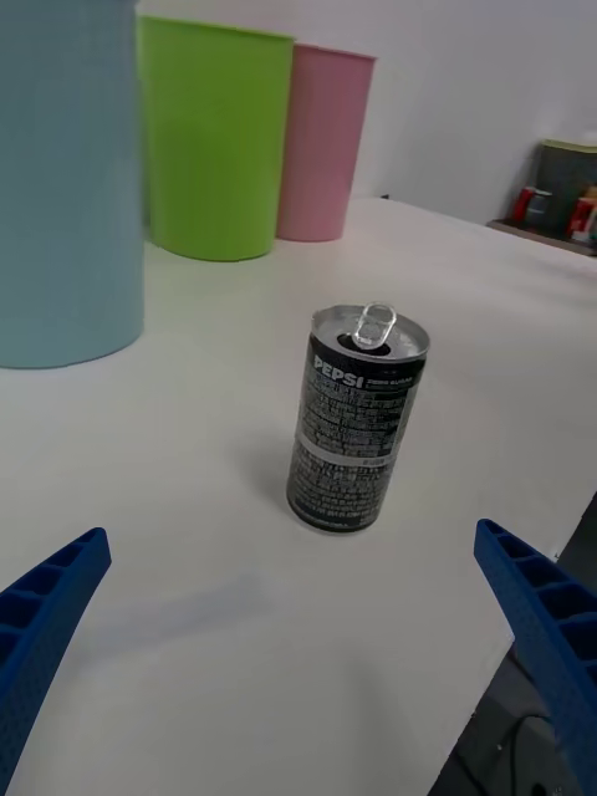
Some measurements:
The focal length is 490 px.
The longest measurement of the can at column 360, row 386 is around 11.3 centimetres.
The width across the can at column 360, row 386 works out to 4.8 centimetres.
The can at column 360, row 386 appears at a camera distance of 19.9 centimetres.
